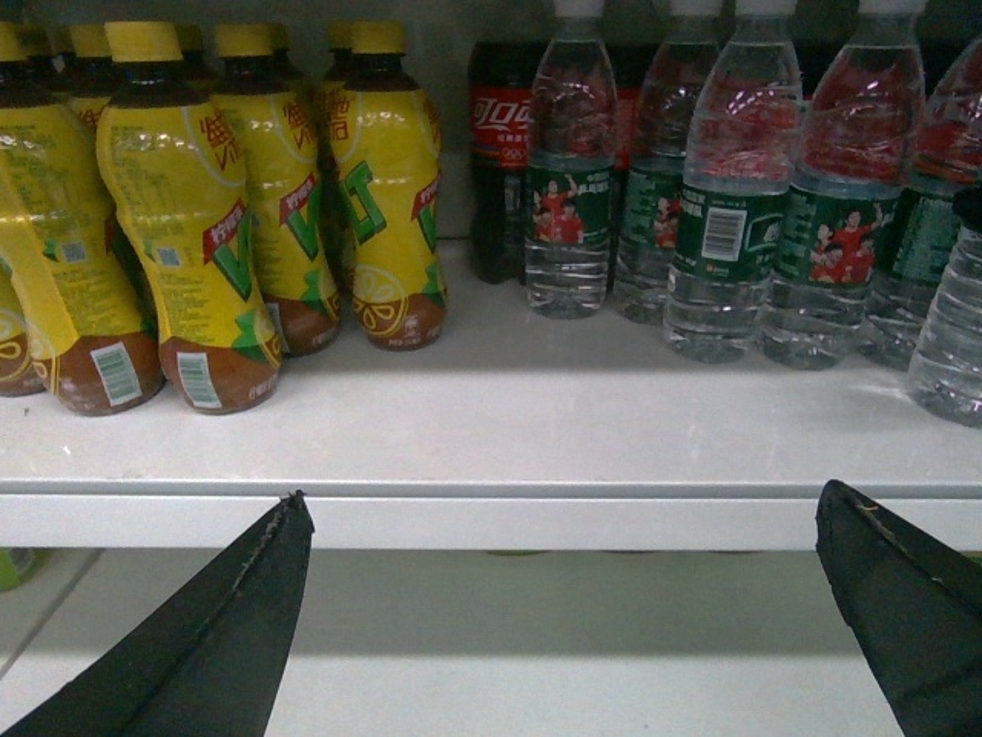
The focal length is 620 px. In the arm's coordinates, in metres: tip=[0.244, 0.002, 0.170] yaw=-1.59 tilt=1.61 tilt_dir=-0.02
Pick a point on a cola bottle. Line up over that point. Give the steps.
Cola bottle: at (499, 171)
Where the gripper would land: below the image
Error right in the image ≈ -0.010 m
Error up in the image ≈ 0.425 m
Image right, in the arm's axes = (cos(yaw), sin(yaw)) = (cos(-1.59), sin(-1.59)) = (-0.019, -1.000)
Image up, in the arm's axes = (-sin(yaw), cos(yaw)) = (1.000, -0.019)
Move = error right × image right + error up × image up = -0.010 × (-0.019, -1.000) + 0.425 × (1.000, -0.019) = (0.425, 0.002) m
Goal = tip + move = (0.244, 0.002) + (0.425, 0.002) = (0.669, 0.004) m
Length of the move = √(0.425² + 0.002²) = 0.425 m
Lined up before moving (within 0.02 m)? 0.425 ≥ 0.02, so no
